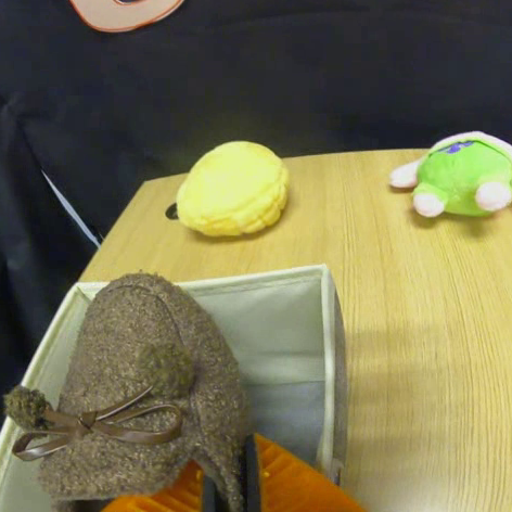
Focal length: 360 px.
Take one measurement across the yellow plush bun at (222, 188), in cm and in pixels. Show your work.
Physical span ≈ 14.3 cm
Opposite edges: (179, 188), (286, 188)
Span in pixels = 286 − 179 = 107 px
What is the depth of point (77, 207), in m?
0.937
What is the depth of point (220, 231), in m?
0.464
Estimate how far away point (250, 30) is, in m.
0.473
